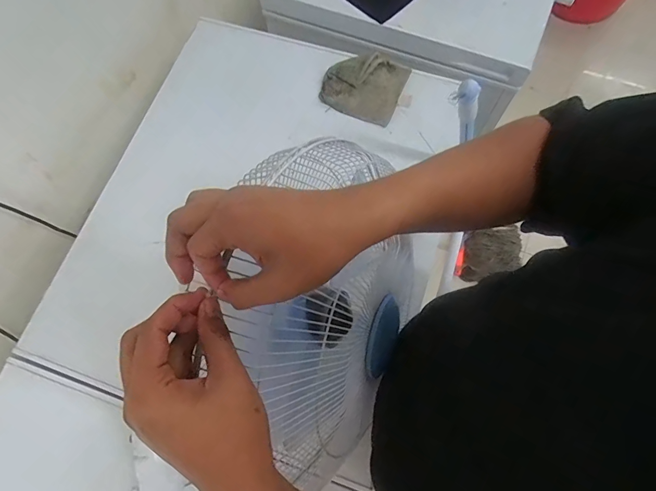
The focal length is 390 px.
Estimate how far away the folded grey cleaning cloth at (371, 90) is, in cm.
85.0
